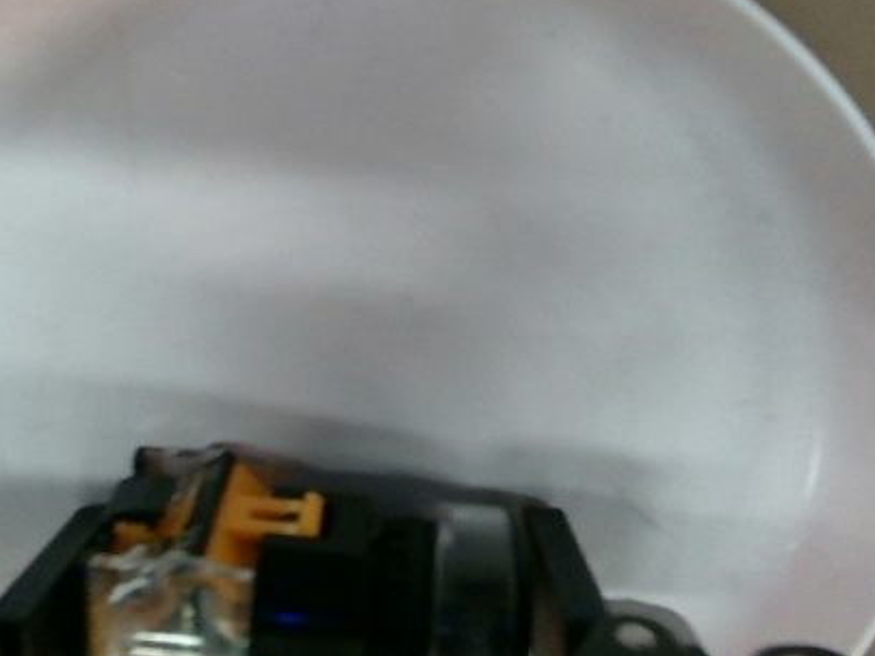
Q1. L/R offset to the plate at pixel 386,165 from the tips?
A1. 0.011 metres right.

